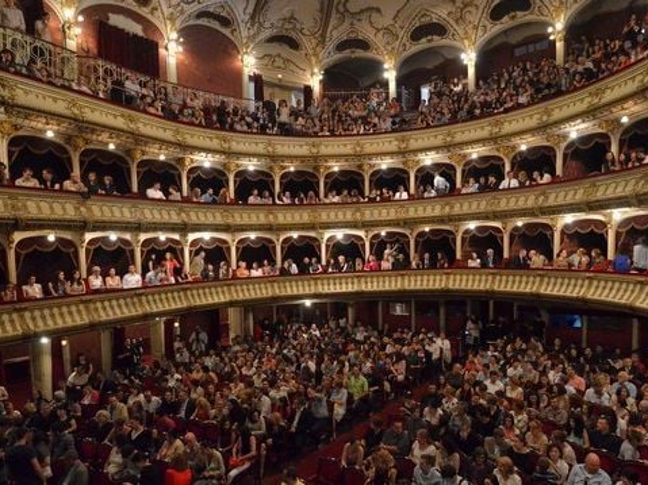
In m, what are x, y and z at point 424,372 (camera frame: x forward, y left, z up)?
(13.67, -3.00, -3.89)

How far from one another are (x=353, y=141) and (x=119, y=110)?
991cm

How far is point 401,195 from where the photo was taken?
795 inches

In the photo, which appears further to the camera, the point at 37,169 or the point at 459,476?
the point at 37,169

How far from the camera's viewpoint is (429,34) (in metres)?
22.4

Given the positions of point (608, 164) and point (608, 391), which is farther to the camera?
point (608, 164)

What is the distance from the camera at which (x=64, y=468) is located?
6.75 m

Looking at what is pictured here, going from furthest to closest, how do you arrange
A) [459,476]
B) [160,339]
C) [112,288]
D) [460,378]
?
[160,339], [112,288], [460,378], [459,476]

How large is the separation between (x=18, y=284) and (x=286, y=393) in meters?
8.83

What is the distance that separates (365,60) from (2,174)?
18.5 metres

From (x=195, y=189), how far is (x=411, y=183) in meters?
9.45

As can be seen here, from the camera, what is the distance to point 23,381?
46.3 feet

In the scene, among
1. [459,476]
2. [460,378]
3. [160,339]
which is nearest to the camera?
[459,476]

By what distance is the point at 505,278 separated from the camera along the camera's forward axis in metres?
16.4

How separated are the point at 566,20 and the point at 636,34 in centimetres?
383

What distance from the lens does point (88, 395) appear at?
10.4 meters

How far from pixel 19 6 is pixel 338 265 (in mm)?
14621

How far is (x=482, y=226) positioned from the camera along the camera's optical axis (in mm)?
18712

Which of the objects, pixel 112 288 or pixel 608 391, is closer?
pixel 608 391

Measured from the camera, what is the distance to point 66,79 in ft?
46.6

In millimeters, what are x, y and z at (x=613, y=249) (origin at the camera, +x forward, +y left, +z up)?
(14667, -9413, -220)

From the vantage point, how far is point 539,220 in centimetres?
1686

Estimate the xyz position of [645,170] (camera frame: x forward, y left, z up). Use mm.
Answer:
(11580, -8282, 1843)
